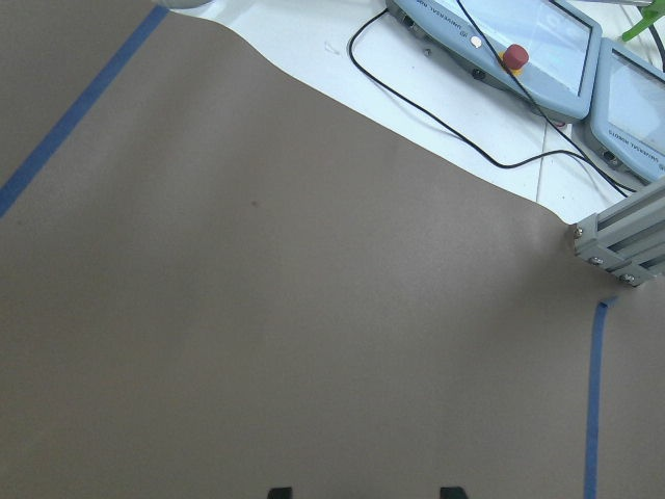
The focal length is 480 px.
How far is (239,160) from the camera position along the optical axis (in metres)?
0.33

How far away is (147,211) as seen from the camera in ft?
0.95

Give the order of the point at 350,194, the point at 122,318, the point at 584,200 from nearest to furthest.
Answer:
the point at 122,318 < the point at 350,194 < the point at 584,200

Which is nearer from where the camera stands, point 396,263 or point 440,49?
point 396,263

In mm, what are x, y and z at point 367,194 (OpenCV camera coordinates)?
(25, -42, 351)

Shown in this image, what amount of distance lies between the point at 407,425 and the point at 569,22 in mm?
667

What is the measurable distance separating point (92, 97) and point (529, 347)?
1.114ft

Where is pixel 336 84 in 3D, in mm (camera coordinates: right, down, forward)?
(3, -184, 530)

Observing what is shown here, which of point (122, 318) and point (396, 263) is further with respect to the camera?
point (396, 263)

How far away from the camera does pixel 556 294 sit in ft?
1.23

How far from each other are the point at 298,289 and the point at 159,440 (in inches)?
4.49

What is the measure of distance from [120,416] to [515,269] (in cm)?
28.8

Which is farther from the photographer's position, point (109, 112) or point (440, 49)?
point (440, 49)

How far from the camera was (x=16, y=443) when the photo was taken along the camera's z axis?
0.729 ft

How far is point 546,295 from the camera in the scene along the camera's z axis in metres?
0.37

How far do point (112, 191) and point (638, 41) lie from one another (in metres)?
0.90

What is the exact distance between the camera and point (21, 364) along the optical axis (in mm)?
235

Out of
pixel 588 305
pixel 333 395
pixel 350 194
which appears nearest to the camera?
pixel 333 395

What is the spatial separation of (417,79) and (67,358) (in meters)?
0.48

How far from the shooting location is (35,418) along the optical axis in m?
0.23

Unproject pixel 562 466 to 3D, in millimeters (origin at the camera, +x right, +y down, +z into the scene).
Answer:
(151, 141, 318)

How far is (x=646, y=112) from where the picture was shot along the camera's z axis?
67.5cm

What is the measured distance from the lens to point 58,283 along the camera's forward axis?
25.6cm
